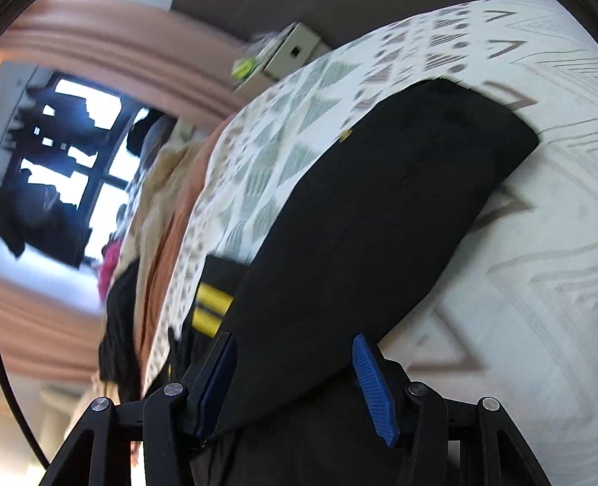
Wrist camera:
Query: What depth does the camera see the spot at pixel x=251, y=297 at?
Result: 20.5 centimetres
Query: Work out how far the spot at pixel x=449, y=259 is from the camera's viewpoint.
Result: 12.4 centimetres
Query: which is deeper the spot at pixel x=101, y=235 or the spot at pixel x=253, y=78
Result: The spot at pixel x=101, y=235
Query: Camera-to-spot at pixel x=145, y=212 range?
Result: 105.6 centimetres
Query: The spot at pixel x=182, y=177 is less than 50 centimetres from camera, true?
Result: Nope
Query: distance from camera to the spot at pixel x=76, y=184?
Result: 168.0 centimetres
